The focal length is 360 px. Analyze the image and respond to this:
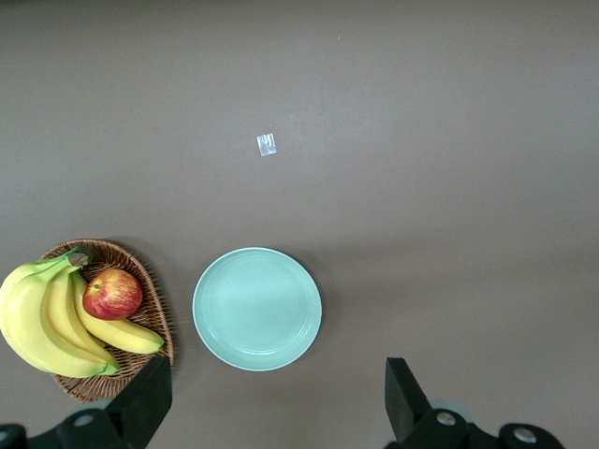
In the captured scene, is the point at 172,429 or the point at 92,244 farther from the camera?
the point at 172,429

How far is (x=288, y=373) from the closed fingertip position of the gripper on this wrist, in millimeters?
465

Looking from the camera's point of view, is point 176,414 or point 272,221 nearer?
point 272,221

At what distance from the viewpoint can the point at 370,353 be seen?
0.585 metres

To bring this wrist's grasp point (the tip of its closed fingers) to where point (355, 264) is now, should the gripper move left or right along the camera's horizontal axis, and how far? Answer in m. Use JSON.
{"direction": "right", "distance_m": 0.093}

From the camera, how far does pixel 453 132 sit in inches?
21.11

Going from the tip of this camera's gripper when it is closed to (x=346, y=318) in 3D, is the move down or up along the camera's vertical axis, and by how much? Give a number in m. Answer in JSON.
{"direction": "down", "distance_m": 0.081}

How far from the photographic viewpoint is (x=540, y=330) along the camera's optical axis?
0.572m

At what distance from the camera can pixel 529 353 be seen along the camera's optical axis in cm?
57.8

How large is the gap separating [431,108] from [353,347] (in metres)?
0.389

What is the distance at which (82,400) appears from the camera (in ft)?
1.881

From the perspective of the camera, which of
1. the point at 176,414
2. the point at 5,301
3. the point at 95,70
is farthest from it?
the point at 176,414

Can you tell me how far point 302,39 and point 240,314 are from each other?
42.8 centimetres

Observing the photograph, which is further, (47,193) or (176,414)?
(176,414)

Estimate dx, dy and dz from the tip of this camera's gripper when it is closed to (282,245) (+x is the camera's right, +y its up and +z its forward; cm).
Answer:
(-2.1, 3.6, 40.2)

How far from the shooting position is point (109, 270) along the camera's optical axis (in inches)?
21.01

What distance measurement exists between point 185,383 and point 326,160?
433 millimetres

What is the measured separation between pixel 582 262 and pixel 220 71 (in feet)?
2.048

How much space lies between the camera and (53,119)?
54.9 cm

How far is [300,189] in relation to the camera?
0.554 meters

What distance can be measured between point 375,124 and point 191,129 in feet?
0.908

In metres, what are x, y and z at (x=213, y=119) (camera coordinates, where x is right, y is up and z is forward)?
(-0.133, 0.164, 0.543)

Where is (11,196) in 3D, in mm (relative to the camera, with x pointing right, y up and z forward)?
(-457, 50, 566)

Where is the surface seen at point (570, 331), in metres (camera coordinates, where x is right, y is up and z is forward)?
(0.426, -0.164, 0.571)

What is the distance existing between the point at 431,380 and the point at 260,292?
0.314 m

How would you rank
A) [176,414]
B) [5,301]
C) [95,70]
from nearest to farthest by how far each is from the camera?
[5,301] → [95,70] → [176,414]

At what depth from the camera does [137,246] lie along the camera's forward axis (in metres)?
0.572
